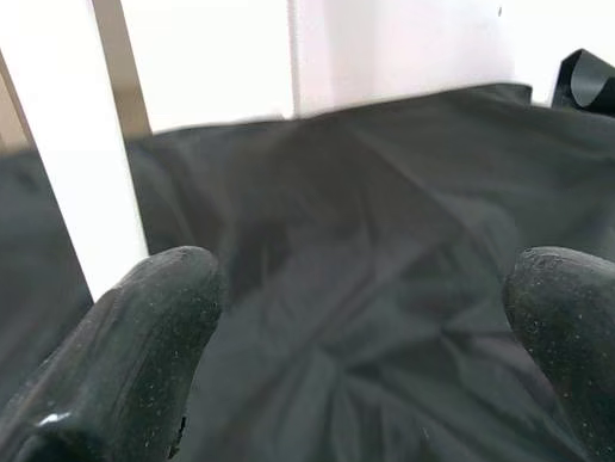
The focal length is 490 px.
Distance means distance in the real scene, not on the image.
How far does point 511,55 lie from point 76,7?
66.4 centimetres

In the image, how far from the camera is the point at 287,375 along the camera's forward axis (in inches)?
8.59

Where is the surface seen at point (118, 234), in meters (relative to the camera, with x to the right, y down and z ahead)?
(-0.076, 0.002, 0.197)

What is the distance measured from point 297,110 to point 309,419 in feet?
1.606

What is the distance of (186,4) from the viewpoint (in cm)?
57.3

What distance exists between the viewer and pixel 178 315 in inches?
3.03

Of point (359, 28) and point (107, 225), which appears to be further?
point (359, 28)

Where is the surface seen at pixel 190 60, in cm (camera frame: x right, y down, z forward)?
(-14.2, -20.7, 59.8)

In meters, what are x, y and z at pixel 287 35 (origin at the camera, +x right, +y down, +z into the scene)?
(-0.023, -0.240, 0.599)

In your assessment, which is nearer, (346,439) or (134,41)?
(346,439)

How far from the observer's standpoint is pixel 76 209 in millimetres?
188

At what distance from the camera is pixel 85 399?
0.058 m

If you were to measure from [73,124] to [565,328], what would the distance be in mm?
165

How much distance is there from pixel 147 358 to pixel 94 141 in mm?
134

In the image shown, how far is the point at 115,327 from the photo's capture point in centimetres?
6.7

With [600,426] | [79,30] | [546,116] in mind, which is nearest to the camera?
[600,426]

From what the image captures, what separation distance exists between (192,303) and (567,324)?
63 mm

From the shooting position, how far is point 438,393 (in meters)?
0.199

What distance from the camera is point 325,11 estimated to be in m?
0.608

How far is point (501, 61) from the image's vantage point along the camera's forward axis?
2.242 ft

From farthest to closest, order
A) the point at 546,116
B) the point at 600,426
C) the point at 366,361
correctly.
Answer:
the point at 546,116 → the point at 366,361 → the point at 600,426

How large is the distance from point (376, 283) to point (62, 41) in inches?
7.48

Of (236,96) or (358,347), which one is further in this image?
(236,96)
